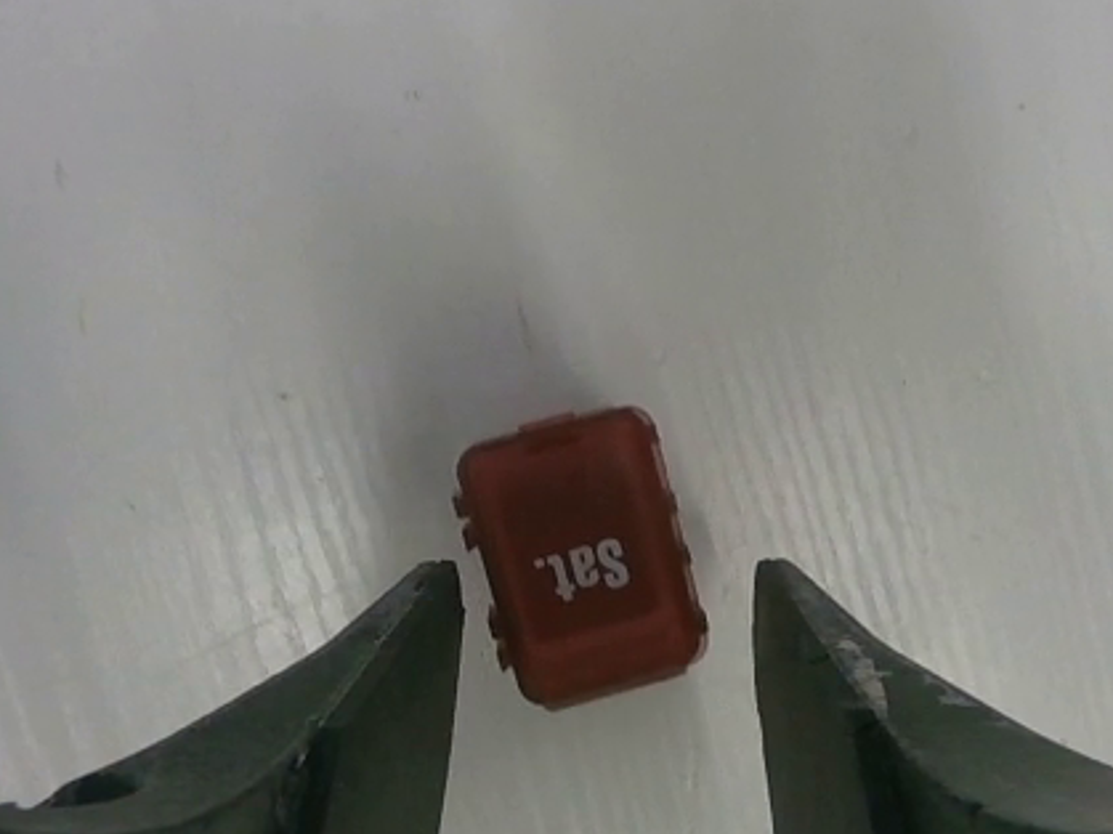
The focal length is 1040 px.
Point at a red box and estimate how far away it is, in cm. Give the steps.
Pixel: (564, 503)
Edges: (544, 424), (617, 690)
Size in pixels = sqrt((617 - 544)^2 + (690 - 424)^2) = 276 px
True size ≈ 3.9 cm
Depth = focal length * true size / size in pixels = 1040 * 3.9 / 276 = 14.7 cm
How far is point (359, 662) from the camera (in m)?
0.103
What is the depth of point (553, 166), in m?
0.160
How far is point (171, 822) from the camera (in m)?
0.063
